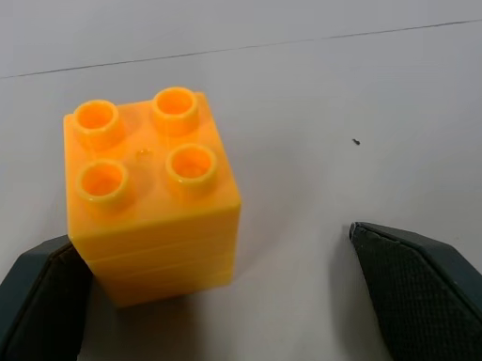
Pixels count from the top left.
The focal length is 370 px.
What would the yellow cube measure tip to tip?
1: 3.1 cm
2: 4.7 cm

2: 4.7 cm

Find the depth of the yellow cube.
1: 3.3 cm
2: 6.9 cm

2: 6.9 cm

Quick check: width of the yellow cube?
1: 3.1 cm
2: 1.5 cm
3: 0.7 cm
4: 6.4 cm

1: 3.1 cm

